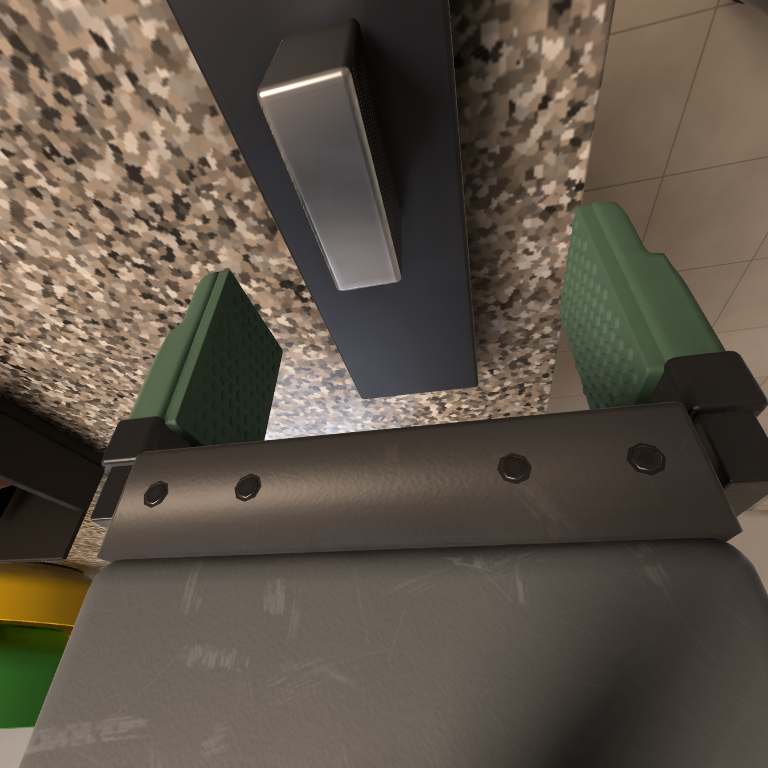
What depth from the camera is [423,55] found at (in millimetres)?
113

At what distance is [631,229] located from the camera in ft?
0.31

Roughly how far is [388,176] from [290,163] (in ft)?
0.12

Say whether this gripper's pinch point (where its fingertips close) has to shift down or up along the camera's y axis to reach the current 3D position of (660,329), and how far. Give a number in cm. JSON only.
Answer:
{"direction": "down", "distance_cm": 1.8}

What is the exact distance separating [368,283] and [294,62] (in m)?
0.06

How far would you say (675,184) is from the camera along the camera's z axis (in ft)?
3.15

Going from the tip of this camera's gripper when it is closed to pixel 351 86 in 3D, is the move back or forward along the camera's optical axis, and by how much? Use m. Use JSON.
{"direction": "back", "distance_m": 0.038}

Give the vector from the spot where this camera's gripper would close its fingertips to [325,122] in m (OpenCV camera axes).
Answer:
(-0.019, -0.032, -0.032)

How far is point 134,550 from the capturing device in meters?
0.07

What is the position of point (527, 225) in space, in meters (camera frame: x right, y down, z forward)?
(0.064, -0.070, 0.185)

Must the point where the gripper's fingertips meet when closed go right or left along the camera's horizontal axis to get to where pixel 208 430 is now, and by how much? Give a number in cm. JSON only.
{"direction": "left", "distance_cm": 4.9}

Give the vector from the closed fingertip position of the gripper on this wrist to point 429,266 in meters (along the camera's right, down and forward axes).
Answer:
(0.013, -0.020, 0.042)

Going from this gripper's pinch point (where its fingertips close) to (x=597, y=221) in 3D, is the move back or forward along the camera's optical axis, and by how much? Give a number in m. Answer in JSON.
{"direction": "back", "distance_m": 0.030}

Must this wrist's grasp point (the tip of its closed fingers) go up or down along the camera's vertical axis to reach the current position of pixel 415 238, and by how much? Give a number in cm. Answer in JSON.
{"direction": "up", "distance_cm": 2.7}

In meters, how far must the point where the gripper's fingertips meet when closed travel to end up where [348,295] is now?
0.06

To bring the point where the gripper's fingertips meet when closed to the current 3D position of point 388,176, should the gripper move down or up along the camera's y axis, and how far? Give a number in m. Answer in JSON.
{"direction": "up", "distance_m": 0.036}

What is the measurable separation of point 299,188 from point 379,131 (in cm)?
3.3

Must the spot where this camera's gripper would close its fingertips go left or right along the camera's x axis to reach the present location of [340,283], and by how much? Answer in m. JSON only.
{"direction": "left", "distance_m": 0.020}

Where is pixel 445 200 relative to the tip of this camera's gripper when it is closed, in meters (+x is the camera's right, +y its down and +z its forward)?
(0.016, -0.036, 0.019)

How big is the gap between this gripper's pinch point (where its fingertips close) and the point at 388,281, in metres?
0.008
